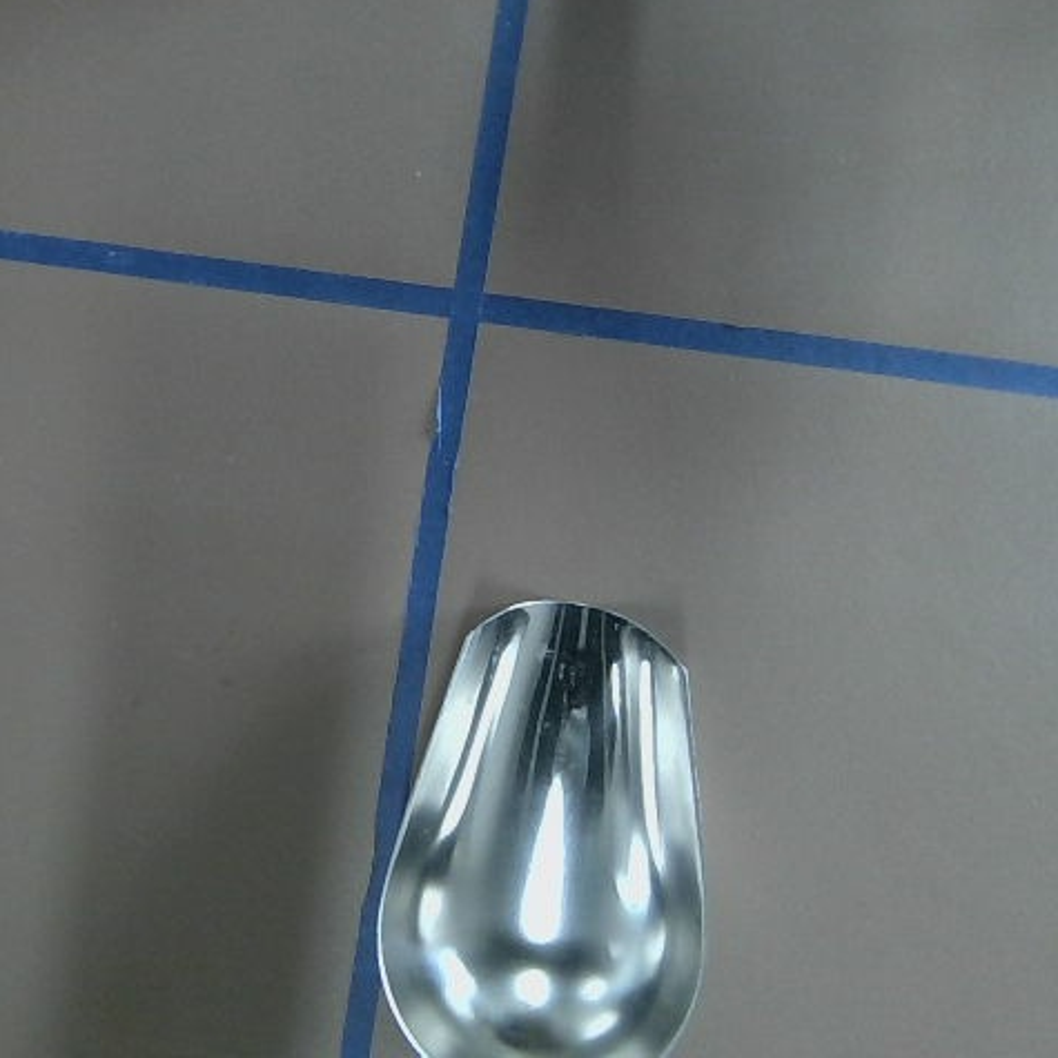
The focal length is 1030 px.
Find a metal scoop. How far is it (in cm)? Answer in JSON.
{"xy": [542, 900], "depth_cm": 32.0}
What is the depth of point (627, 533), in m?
0.344
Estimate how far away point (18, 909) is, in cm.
35.9
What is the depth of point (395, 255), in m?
0.348
